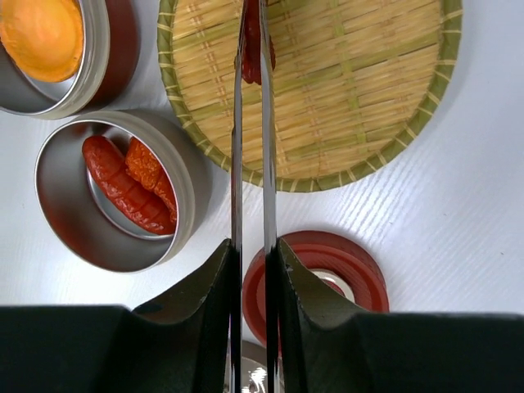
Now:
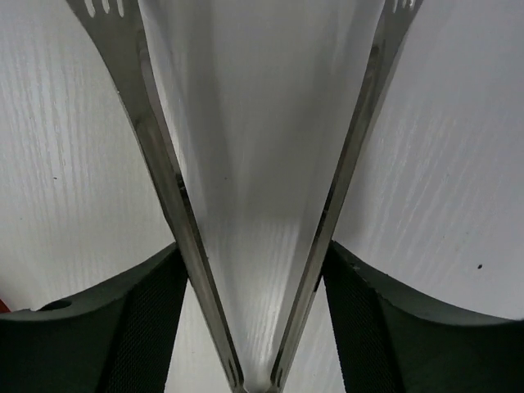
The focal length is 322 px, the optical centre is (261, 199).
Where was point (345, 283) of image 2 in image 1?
on the gripper
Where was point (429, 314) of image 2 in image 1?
on the gripper
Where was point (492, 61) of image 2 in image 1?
out of view
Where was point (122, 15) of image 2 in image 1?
out of view
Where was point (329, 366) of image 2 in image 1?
out of view
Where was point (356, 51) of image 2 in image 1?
out of view
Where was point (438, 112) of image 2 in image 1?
out of view
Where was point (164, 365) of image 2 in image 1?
on the gripper
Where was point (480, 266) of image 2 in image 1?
out of view
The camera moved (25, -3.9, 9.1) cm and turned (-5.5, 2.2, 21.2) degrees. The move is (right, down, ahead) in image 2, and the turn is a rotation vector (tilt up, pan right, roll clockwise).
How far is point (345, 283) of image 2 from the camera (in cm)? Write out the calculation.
In image 1: it moves with the camera, so can't triangulate
Depth by eye ≈ 10.9 cm
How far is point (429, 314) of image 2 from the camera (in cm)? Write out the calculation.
In image 1: it moves with the camera, so can't triangulate
Depth by eye ≈ 6.7 cm
